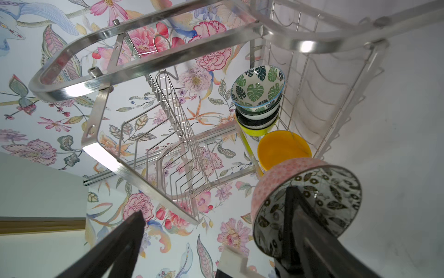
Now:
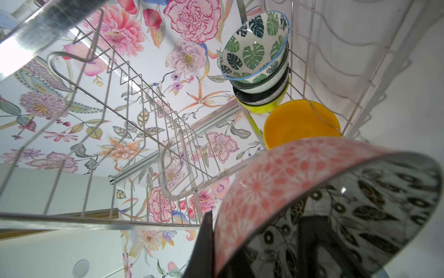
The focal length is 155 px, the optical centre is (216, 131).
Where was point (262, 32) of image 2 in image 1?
[263, 77]
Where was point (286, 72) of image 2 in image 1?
[278, 109]
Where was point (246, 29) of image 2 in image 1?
[252, 72]
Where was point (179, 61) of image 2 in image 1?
[188, 80]
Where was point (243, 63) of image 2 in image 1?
[247, 95]
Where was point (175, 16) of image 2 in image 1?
hidden
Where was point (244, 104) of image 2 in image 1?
[242, 126]
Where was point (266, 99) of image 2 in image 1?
[260, 126]
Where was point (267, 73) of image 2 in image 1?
[266, 107]
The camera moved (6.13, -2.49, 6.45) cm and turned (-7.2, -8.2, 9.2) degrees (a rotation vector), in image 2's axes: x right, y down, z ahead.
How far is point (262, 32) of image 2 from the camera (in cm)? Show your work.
In image 1: (263, 77)
Lens distortion: small, but non-square pixels can throw off triangulation
Depth by eye ≈ 28.3 cm
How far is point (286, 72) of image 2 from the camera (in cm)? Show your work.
In image 1: (278, 109)
Lens distortion: small
With the camera's turn undone = (278, 109) rotated by (7.2, 8.2, -9.2) degrees = (301, 74)
Shift in x = 301 − 286 = 15 px
Pixels from centre = 301 − 216 = 85 px
Depth = (focal length × move right − pixels from centre × move ahead) ÷ shift = (155 × 6.13 − 85 × 6.45) ÷ 15 = (950.15 − 548.25) ÷ 15 = 401.9 ÷ 15 = 26.8 cm
